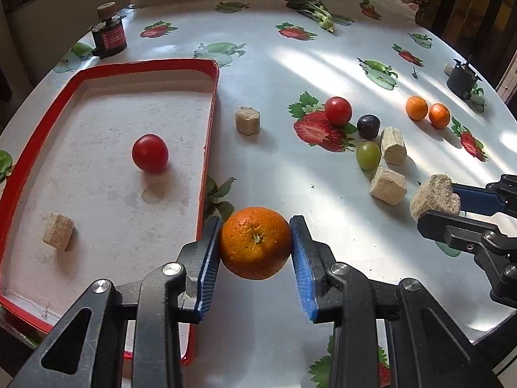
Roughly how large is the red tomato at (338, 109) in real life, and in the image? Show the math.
Real size ≈ 3.3 cm
Edges: (338, 96), (338, 127)
Size in pixels = 127 − 96 = 31 px
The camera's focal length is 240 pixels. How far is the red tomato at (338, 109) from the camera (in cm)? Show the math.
Depth = focal length × real size / size in pixels = 240 × 3.3 / 31 = 25.5 cm
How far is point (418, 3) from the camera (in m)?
1.040
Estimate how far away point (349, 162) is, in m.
0.231
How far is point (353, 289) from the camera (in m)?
0.067
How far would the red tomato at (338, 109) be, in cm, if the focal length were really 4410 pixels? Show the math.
Depth = focal length × real size / size in pixels = 4410 × 3.3 / 31 = 469.5 cm
